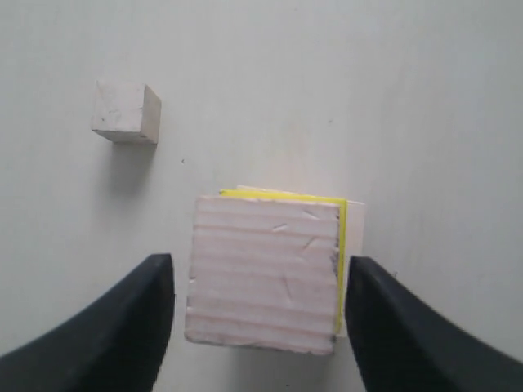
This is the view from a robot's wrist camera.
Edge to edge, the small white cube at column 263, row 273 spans 5cm.
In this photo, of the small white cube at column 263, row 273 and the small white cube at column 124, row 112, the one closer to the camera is the small white cube at column 263, row 273.
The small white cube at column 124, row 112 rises 4cm from the table.
